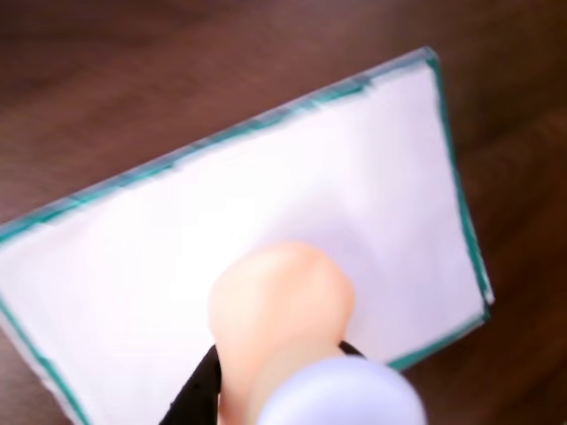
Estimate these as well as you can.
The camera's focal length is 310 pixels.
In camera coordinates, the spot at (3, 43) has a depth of 0.125 metres.
